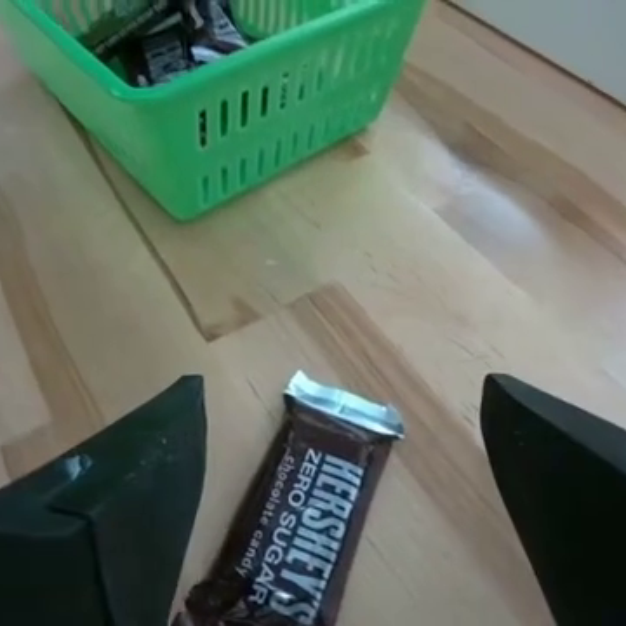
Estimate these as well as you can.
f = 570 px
If the green basket near (211, 131) is the target, which direction of camera turn would worsen the aim, right or left?
[A] left
[B] right
=> B
To get the green basket near (211, 131) more centred, should the arm rotate the camera a bit left?
[A] yes
[B] no
=> A
